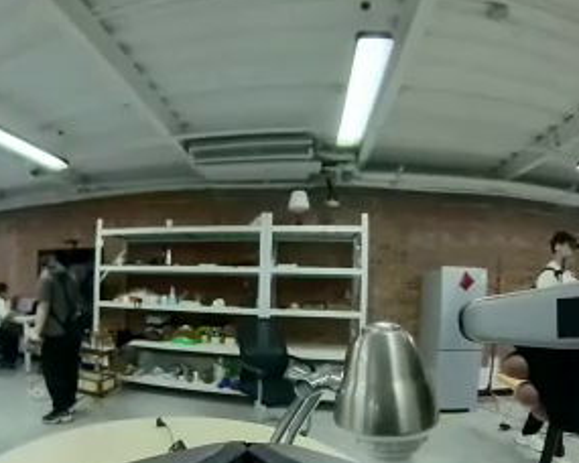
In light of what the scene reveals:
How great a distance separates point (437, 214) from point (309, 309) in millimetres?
1994

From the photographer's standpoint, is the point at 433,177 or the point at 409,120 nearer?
the point at 409,120

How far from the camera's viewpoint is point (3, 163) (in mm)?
3023

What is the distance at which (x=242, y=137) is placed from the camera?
304.9cm

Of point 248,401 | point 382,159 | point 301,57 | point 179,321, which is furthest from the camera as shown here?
point 382,159

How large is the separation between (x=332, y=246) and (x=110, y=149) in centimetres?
271.7

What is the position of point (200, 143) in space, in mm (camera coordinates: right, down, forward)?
(-881, -920, 3053)

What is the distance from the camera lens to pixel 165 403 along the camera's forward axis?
99.85 inches

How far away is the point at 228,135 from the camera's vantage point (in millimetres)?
3037

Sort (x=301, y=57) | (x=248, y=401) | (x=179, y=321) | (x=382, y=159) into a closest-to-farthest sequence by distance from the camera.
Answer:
1. (x=301, y=57)
2. (x=248, y=401)
3. (x=179, y=321)
4. (x=382, y=159)

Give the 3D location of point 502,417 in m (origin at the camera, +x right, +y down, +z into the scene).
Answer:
(2.241, 1.738, 2.487)

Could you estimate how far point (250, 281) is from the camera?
11.311ft

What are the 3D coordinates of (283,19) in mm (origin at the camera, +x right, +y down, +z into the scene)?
(-3, -1320, 1796)

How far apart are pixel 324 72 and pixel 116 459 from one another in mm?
2592

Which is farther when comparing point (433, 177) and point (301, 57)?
point (433, 177)

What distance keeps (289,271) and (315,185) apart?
1.238 meters

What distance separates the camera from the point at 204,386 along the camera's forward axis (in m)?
2.763

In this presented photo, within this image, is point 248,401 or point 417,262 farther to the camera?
point 417,262

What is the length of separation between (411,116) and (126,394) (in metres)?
3.952

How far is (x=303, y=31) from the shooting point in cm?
190.5

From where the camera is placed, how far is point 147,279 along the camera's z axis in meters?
3.484

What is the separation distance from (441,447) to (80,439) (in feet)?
8.322

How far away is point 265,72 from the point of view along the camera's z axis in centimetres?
229.9
